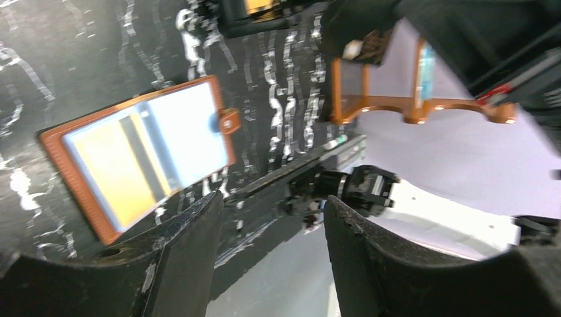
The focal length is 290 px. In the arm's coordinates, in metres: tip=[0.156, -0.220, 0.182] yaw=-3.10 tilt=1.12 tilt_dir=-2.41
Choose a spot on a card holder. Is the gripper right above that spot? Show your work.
Card holder: pixel (133, 152)
Spot straight below the gripper: (110, 155)
Offset right in the picture ≈ 0.019 m
Offset up in the picture ≈ -0.001 m
Picture right, in the arm's axes = (cos(yaw), sin(yaw)) = (cos(-3.10), sin(-3.10)) = (-0.999, -0.042)
Picture up, in the arm's axes = (-sin(yaw), cos(yaw)) = (0.042, -0.999)
Move = offset right × picture right + offset up × picture up = 0.019 × (-0.999, -0.042) + (-0.001) × (0.042, -0.999) = (-0.019, 0.000) m
Target = tip + move = (0.156, -0.220) + (-0.019, 0.000) = (0.137, -0.220) m
Distance to move = √((-0.019)² + 0.000²) = 0.019 m
Lined up (within 0.02 m)? 0.019 < 0.02, so yes
